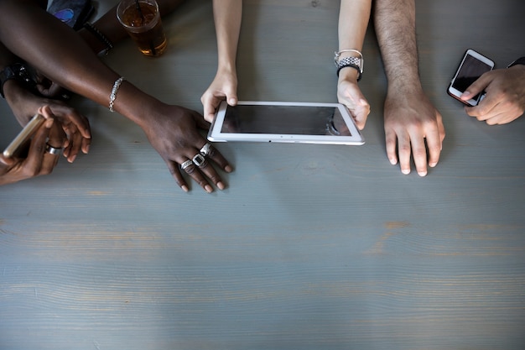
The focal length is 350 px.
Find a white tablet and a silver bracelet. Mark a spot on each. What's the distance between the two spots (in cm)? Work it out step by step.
White tablet: at (285, 122), depth ≈ 57.5 cm
Silver bracelet: at (114, 92), depth ≈ 61.4 cm
Gap across the image ≈ 30.1 cm
Depth gap = 61.4 - 57.5 = 3.9 cm
Straight-line distance = √(gap across the image² + depth gap²) = √(30.1² + 3.9²) = 30.4 cm
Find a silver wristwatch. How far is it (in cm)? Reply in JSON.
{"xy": [350, 61], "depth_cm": 66.2}
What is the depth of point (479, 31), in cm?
72.8
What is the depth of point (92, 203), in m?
0.59
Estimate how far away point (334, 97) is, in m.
0.67
